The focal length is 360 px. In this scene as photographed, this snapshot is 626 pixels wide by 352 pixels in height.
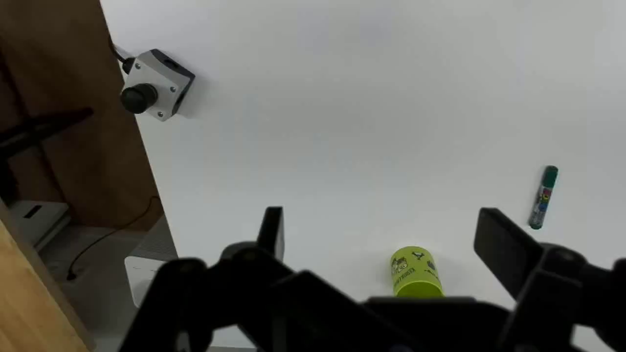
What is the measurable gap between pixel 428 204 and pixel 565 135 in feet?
0.787

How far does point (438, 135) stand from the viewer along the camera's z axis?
1.943ft

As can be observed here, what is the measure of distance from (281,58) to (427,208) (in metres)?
0.368

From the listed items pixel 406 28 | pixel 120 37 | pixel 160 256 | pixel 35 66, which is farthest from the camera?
pixel 35 66

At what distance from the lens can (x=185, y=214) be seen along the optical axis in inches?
28.53

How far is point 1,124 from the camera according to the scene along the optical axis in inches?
63.76

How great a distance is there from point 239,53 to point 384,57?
0.736 feet

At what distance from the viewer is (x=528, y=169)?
23.89 inches

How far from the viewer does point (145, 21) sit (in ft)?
1.816

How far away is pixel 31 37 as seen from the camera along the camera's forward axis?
1411 millimetres

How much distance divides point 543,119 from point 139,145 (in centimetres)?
153.8

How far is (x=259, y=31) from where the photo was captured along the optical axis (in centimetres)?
54.1

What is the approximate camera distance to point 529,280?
96mm

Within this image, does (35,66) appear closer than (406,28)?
No

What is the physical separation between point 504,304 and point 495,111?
43.0 cm

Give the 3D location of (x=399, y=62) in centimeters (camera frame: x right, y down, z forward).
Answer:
(12.7, -17.5, 54.3)

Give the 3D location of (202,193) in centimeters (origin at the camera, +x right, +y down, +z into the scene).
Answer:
(-21.8, 3.1, 69.5)

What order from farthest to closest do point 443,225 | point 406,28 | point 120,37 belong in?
point 443,225 → point 120,37 → point 406,28

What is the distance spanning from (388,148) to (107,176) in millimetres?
1544

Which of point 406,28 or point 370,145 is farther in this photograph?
point 370,145

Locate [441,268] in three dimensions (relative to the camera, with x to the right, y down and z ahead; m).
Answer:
(0.254, 0.183, 0.722)

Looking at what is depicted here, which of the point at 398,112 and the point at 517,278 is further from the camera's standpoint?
the point at 398,112

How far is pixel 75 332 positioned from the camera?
96.6 cm
